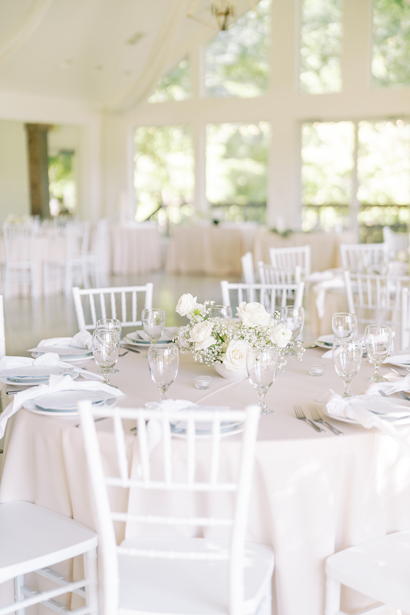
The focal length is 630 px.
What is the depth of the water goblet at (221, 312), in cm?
251.6
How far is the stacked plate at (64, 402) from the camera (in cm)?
192.5
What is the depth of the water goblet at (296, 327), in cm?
249.0
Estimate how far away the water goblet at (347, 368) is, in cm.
196.7
